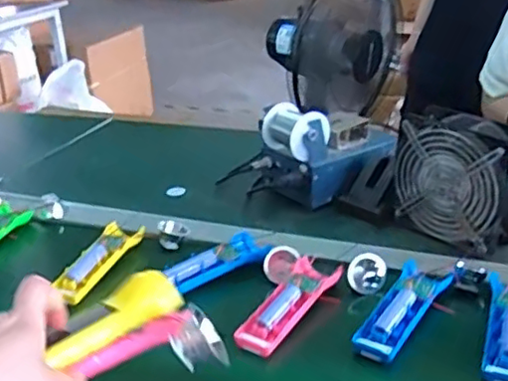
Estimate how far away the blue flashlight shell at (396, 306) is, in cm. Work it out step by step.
Edge pixels: (427, 274), (366, 358)
True size ≈ 11.0 cm
Size in the image = √((427 - 366)² + (358 - 274)²) = 104 px
Focal length ≈ 620 px
Depth = focal length × true size / size in the image = 620 × 11.0 / 104 = 65.6 cm
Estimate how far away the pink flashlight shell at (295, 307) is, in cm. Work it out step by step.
Edge pixels: (341, 265), (261, 357)
True size ≈ 13.4 cm
Size in the image = √((341 - 261)² + (357 - 265)²) = 122 px
Depth = focal length × true size / size in the image = 620 × 13.4 / 122 = 68.1 cm
